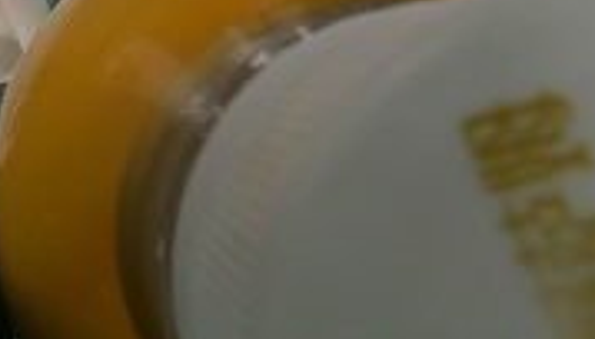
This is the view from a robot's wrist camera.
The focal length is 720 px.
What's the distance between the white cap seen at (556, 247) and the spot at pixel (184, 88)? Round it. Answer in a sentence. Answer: Going straight from the white cap seen at (556, 247) to the spot at pixel (184, 88) covers 4 centimetres.
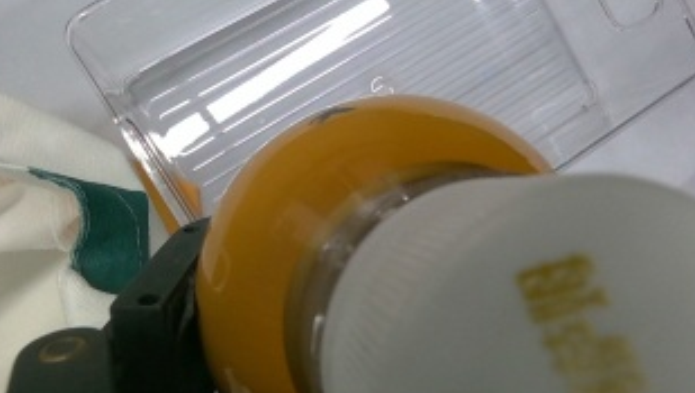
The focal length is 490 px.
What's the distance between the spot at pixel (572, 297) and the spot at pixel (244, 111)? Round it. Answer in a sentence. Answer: Going straight from the spot at pixel (572, 297) to the spot at pixel (244, 111) covers 24 centimetres.
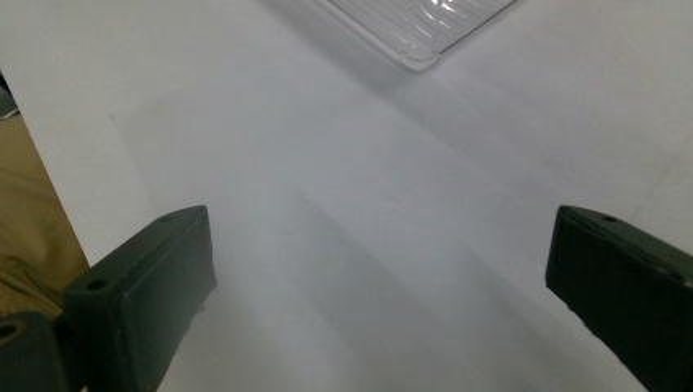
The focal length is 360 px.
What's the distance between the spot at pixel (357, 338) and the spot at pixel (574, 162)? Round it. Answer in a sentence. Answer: Going straight from the spot at pixel (357, 338) to the spot at pixel (574, 162) covers 10 centimetres.
